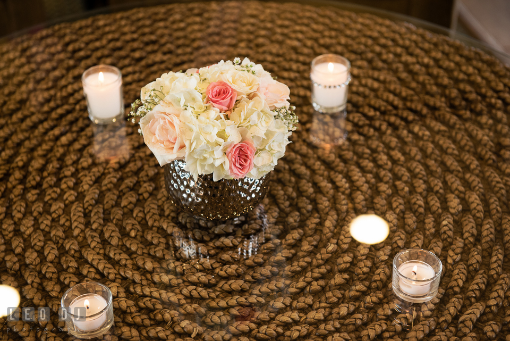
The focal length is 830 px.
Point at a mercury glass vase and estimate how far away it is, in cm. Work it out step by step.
Position in the image: (213, 193)
Opposite edges: (166, 186), (263, 198)
Size in the image = sqrt((263 - 166)^2 + (198 - 186)^2) = 98 px
Actual size ≈ 11.4 cm
Depth = focal length * actual size / size in the image = 830 * 11.4 / 98 = 96.6 cm
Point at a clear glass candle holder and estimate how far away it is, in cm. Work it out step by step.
Position in the image: (330, 83)
Opposite edges: (329, 113), (331, 54)
Size in the image = sqrt((331 - 329)^2 + (113 - 54)^2) = 59 px
Actual size ≈ 8.3 cm
Depth = focal length * actual size / size in the image = 830 * 8.3 / 59 = 116.8 cm
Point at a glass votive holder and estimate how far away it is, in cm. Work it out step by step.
Position in the image: (103, 93)
Opposite edges: (99, 65), (108, 123)
Size in the image = sqrt((108 - 99)^2 + (123 - 65)^2) = 59 px
Actual size ≈ 8.1 cm
Depth = focal length * actual size / size in the image = 830 * 8.1 / 59 = 113.9 cm
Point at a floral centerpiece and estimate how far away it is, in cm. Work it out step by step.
Position in the image: (217, 120)
Opposite edges: (131, 114), (295, 123)
Size in the image = sqrt((295 - 131)^2 + (123 - 114)^2) = 164 px
Actual size ≈ 18.2 cm
Depth = focal length * actual size / size in the image = 830 * 18.2 / 164 = 92.1 cm
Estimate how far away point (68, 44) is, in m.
1.299
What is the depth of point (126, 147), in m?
1.116
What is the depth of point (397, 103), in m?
1.174
